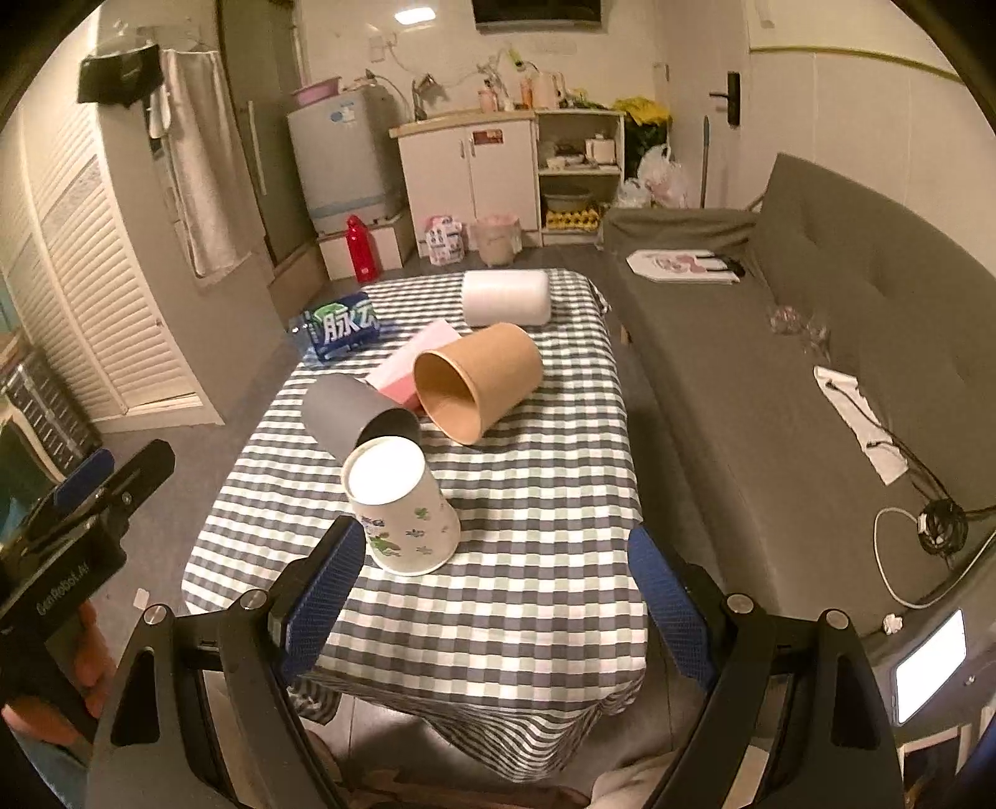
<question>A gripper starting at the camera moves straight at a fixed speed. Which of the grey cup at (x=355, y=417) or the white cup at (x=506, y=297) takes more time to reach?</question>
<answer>The white cup</answer>
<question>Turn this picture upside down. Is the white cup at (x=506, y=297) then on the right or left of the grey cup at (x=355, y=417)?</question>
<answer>Left</answer>
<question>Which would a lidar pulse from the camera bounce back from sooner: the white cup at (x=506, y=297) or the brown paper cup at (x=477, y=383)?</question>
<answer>The brown paper cup</answer>
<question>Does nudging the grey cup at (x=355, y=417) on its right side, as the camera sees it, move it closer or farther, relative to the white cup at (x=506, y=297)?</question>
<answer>Farther</answer>
